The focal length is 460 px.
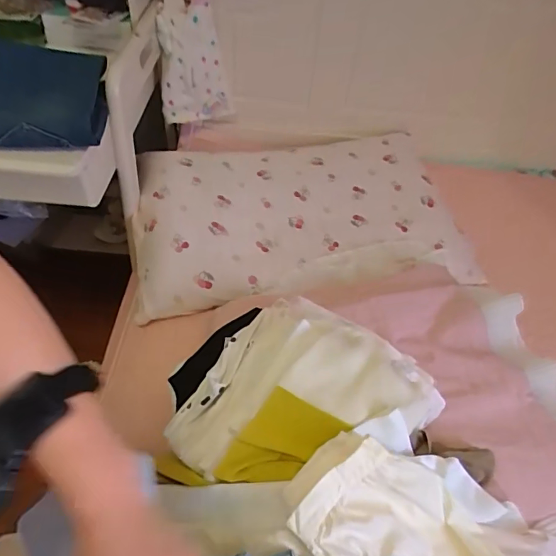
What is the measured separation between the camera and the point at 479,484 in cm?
56.8

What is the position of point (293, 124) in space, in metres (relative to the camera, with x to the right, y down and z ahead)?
(0.039, -0.390, 1.164)

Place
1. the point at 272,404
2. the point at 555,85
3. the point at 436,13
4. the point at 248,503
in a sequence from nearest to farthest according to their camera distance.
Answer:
the point at 248,503, the point at 272,404, the point at 436,13, the point at 555,85

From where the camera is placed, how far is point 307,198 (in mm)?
995

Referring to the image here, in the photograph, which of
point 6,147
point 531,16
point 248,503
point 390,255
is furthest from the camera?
point 531,16

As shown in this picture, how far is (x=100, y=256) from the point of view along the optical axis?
1390 millimetres

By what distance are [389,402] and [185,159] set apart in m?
0.722

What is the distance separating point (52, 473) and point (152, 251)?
0.620 meters

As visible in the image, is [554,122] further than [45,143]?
Yes

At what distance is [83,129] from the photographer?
0.720 metres

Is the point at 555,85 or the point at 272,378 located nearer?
the point at 272,378

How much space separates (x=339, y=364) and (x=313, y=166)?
23.45 inches

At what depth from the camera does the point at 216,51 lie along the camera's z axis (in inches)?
40.29

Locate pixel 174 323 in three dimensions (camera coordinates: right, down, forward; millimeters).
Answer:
(-196, 86, 867)

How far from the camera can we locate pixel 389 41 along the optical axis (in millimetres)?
1066

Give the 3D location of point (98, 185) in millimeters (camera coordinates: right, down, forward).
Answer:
(-321, -165, 820)

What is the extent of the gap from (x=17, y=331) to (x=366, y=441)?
357 mm

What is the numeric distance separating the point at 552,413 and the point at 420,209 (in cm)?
47.9

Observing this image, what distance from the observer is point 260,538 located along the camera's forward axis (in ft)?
1.554

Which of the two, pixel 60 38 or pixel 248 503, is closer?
pixel 248 503

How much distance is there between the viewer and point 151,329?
869 mm

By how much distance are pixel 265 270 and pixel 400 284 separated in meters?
0.249

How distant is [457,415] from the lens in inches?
25.39
